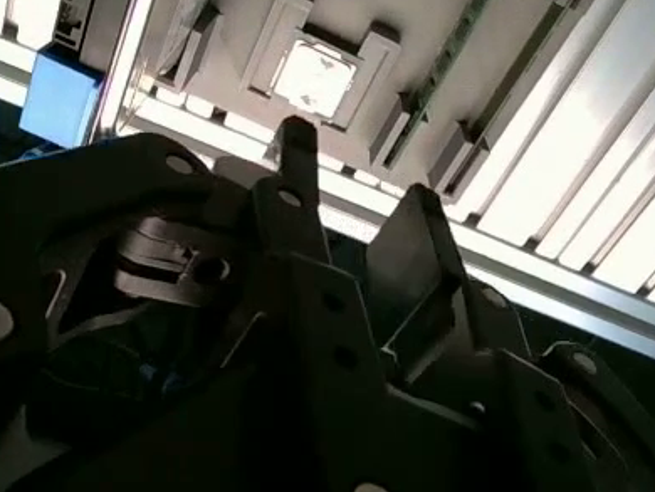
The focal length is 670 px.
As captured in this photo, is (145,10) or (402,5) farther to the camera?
(402,5)

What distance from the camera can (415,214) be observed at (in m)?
0.148

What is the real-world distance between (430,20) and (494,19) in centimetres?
3.0

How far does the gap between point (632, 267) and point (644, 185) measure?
0.183ft

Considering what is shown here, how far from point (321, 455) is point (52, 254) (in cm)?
4.5

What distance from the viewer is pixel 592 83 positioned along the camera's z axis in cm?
34.6

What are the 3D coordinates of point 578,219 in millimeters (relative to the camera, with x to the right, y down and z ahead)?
(145, -16, 390)

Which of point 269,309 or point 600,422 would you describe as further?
point 600,422

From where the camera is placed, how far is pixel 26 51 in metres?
0.350

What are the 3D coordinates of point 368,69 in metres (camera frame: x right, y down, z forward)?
(0.020, -0.088, 0.331)

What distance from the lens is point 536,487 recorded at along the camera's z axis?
0.076 m

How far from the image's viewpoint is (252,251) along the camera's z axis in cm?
10.8

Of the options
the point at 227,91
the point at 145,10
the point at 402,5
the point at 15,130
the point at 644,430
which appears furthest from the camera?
the point at 15,130

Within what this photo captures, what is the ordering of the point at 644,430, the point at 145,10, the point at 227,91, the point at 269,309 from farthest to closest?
the point at 227,91, the point at 145,10, the point at 644,430, the point at 269,309

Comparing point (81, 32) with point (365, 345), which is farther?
point (81, 32)

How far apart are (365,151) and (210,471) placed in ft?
1.004

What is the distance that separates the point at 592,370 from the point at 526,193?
0.895 ft

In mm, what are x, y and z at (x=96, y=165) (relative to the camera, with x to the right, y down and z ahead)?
(-35, -12, 99)

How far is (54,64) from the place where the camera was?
0.619ft

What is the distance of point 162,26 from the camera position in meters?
0.218

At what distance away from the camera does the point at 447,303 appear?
12.5 cm

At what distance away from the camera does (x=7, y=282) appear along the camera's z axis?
73 mm

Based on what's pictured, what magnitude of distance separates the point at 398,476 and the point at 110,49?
0.534 ft
